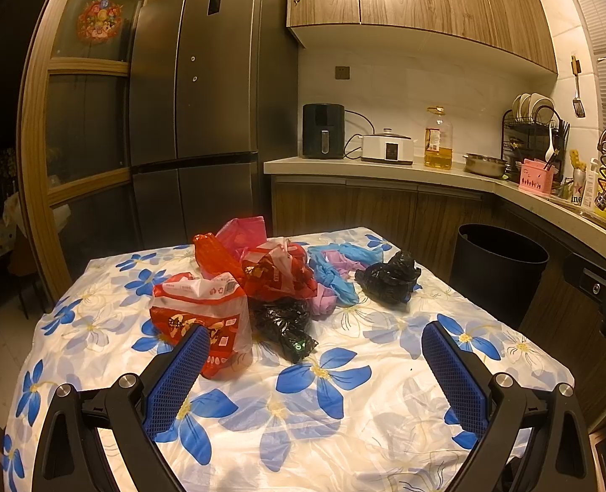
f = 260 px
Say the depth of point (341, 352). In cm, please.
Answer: Approx. 27.9 cm.
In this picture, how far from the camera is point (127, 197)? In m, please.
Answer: Approx. 1.173 m.
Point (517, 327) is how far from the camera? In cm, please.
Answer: Approx. 39.8 cm.
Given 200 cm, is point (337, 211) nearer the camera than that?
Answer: Yep.
